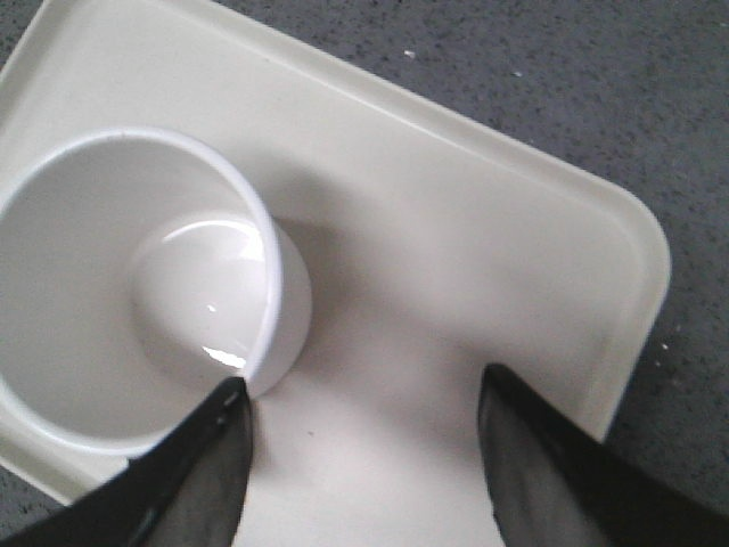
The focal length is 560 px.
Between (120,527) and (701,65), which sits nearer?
(120,527)

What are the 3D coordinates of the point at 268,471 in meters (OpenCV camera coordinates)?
(-0.039, 0.088, 0.236)

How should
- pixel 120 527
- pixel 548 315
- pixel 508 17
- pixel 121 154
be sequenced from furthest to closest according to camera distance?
pixel 508 17
pixel 548 315
pixel 121 154
pixel 120 527

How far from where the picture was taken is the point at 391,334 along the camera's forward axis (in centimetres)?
24.2

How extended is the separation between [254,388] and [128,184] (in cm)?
8.6

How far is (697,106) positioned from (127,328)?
26.9 cm

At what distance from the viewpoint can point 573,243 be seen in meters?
0.243

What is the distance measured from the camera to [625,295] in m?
0.238

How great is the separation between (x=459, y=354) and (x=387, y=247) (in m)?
0.056

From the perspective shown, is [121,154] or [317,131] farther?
[317,131]

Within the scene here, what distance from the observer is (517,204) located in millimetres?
247

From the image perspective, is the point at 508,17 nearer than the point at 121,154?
No

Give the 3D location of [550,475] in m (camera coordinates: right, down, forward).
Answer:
(0.026, 0.030, 0.078)

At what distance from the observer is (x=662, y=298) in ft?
0.744

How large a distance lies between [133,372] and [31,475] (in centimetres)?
6.3

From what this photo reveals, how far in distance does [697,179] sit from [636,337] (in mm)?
78

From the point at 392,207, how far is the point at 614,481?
18.6 cm

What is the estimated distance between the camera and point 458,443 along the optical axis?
234mm

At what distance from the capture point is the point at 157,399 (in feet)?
0.745

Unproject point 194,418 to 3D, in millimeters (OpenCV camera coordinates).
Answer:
(-28, 26, 93)

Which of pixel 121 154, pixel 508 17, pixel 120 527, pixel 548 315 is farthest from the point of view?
pixel 508 17

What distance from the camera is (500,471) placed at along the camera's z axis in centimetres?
10.2

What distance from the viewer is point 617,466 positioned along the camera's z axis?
0.077 meters
